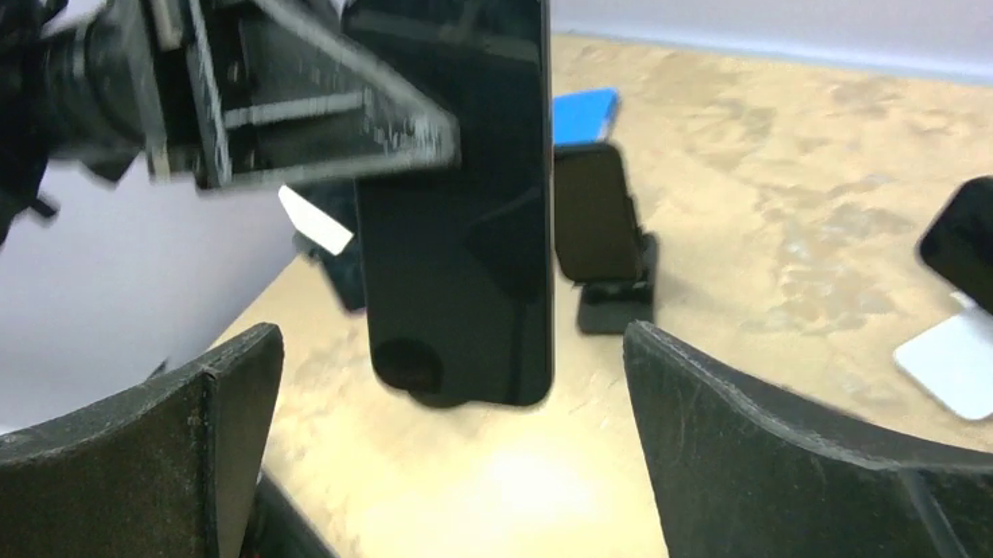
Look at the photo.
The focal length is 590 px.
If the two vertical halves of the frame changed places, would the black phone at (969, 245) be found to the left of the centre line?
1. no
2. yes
2. yes
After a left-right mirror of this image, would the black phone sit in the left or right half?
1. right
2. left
2. left
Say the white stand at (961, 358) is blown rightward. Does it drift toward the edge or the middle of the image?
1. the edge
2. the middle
1. the edge
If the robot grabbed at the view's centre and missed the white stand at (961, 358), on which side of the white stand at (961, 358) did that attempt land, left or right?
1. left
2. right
1. left
